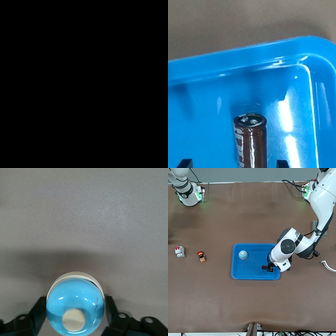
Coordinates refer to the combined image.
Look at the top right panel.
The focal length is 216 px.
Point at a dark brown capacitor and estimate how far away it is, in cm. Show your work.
Location: (251, 150)
Edges: (237, 150), (266, 149)
Size in pixels = √((266 − 237)² + (150 − 149)²) = 29 px
True size ≈ 2.5 cm
Distance from the camera = focal length × true size / size in pixels = 216 × 2.5 / 29 = 18.6 cm
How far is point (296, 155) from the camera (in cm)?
21.8
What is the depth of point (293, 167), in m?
0.223
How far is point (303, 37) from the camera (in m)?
0.151
